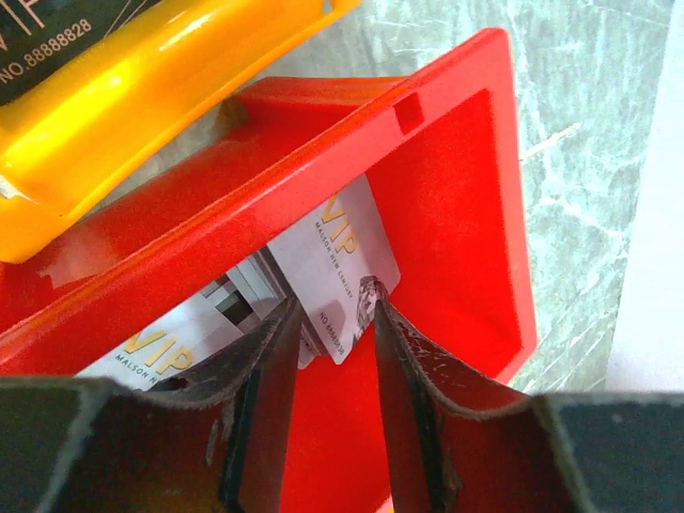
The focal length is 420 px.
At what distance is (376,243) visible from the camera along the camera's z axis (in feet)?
0.591

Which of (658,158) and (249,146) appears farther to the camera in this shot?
(658,158)

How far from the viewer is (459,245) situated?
152 millimetres

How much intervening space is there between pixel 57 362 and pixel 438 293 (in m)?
0.144

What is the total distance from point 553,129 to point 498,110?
0.616 ft

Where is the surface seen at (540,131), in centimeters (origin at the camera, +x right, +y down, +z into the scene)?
(12.3, -7.9, 25.7)

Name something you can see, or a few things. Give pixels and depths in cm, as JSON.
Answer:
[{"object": "white VIP card", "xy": [338, 257], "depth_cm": 16.2}, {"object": "red bin", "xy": [460, 192], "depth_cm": 13.5}]

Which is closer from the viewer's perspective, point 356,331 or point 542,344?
point 356,331

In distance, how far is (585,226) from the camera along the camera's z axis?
33.6cm

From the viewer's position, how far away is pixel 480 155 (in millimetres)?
119

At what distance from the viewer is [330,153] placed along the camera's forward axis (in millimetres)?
83

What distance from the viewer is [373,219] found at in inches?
6.95

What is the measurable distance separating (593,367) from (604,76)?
12.77 inches

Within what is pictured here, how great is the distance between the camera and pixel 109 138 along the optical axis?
0.315 feet

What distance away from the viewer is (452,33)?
0.190 metres

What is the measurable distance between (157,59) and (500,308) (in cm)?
13.4

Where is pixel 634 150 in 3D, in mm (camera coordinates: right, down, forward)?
(245, -91, 345)

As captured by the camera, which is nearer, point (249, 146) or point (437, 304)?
point (249, 146)
